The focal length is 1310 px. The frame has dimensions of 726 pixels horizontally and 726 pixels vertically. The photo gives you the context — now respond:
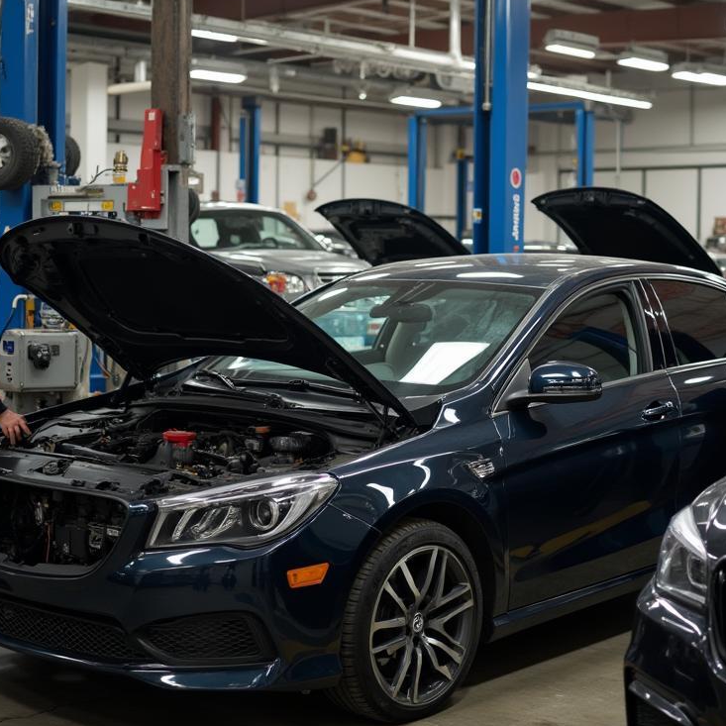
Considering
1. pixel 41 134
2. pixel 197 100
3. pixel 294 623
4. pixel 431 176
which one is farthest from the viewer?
pixel 431 176

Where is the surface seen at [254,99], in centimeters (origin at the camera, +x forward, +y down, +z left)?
(2872, -578, 239)

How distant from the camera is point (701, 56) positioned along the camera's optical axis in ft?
99.7

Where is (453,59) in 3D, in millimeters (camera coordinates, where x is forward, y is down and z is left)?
(20963, -4876, -1450)

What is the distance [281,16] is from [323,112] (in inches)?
492

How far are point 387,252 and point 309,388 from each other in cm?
411

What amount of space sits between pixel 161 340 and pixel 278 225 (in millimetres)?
8789

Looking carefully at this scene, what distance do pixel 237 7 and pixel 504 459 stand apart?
1869 cm

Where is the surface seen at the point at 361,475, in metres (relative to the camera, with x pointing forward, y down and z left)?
(4.06, 0.35, 0.01)

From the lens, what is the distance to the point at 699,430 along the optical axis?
5.25 meters

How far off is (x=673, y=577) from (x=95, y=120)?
2373 cm

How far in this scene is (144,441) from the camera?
4.69m

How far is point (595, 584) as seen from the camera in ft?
15.9

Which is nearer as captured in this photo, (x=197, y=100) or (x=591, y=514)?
(x=591, y=514)

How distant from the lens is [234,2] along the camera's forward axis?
2191 centimetres

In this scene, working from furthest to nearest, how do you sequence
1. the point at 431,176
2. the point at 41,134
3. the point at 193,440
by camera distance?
the point at 431,176
the point at 41,134
the point at 193,440

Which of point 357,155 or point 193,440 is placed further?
point 357,155

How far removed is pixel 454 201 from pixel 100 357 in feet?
91.0

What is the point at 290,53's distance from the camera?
95.7 ft

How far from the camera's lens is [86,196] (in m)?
9.05

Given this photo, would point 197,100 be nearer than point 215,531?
No

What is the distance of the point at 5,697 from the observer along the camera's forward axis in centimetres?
459

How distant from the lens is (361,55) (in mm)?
22109
